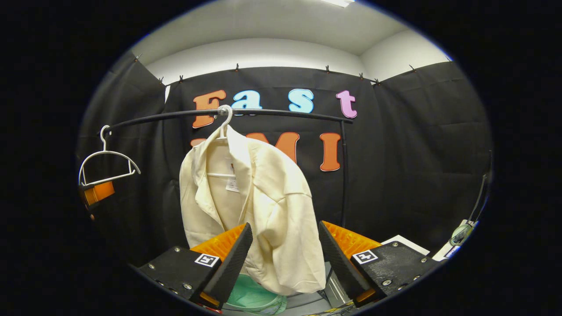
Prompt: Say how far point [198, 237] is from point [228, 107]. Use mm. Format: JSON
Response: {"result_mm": 445}

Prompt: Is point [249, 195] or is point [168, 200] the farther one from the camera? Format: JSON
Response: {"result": "point [168, 200]"}

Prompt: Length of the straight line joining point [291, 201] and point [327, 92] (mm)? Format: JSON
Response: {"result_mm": 1075}

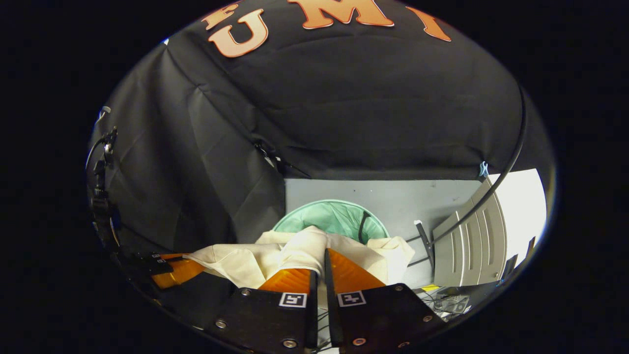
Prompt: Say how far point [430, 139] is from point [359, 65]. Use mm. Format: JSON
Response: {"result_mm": 551}

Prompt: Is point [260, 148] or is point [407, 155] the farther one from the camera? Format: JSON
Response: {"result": "point [260, 148]"}

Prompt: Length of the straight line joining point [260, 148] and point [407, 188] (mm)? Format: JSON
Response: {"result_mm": 985}

